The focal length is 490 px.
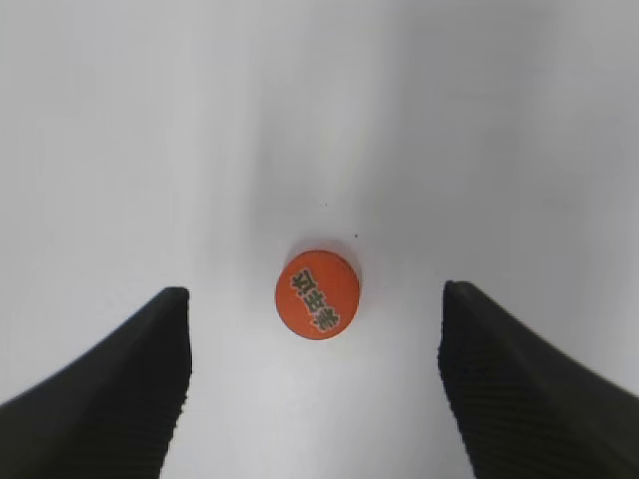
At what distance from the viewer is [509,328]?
95 millimetres

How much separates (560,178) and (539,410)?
106 millimetres

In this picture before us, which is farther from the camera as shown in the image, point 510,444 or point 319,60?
point 319,60

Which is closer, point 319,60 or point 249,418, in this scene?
point 319,60

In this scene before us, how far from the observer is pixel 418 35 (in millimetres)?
158

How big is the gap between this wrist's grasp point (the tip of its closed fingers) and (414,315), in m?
0.062

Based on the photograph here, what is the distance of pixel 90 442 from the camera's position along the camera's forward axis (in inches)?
2.78

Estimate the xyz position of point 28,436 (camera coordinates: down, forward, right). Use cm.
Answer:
(2.8, 6.4, -3.8)

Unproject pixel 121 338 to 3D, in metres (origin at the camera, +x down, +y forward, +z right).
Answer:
(0.022, 0.092, -0.037)

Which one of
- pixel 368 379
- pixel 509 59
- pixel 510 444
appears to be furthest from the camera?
pixel 368 379

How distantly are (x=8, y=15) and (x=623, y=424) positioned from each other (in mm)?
212

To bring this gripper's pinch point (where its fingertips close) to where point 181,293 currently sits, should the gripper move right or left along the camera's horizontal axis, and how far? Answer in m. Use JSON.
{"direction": "left", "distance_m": 0.031}

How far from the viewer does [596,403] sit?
0.071 m

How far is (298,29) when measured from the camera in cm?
16.3

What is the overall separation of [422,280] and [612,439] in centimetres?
10.9

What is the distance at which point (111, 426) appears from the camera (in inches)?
3.07

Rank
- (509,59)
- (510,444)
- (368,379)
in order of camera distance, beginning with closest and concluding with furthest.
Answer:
(510,444) → (509,59) → (368,379)

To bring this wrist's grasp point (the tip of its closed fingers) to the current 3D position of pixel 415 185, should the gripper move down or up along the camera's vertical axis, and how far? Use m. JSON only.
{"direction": "up", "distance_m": 0.038}

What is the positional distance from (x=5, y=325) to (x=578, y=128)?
0.219 metres

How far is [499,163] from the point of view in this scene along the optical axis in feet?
0.528

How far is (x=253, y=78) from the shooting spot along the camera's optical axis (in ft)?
0.549

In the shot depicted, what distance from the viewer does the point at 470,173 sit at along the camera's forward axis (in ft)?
0.534

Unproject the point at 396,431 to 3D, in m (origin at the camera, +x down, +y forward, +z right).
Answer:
(0.076, 0.178, 0.027)

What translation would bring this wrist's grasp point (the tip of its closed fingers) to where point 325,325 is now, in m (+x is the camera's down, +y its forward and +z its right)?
(0.010, 0.045, 0.003)

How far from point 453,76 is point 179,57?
9.3 centimetres

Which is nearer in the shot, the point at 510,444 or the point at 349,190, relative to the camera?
the point at 510,444

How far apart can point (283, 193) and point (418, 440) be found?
0.333ft
